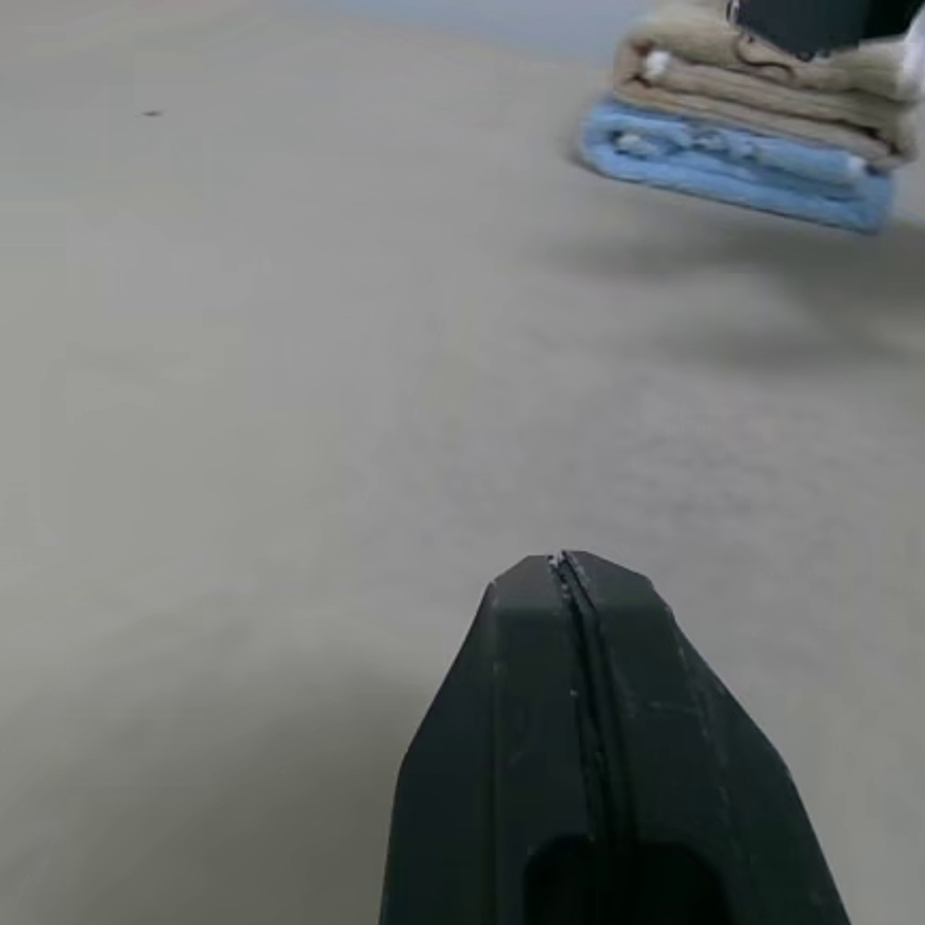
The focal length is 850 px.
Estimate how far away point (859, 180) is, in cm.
41.6
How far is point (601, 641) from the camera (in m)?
0.073
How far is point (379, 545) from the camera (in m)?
0.213
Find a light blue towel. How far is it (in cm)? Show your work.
Position in the image: (744, 169)
Edge pixels: (579, 131), (892, 200)
Size in the image = √((892 − 579)² + (200 − 131)²) = 321 px
Actual size ≈ 16.3 cm
Distance = focal length × actual size ÷ size in the image = 850 × 16.3 ÷ 321 = 43.2 cm
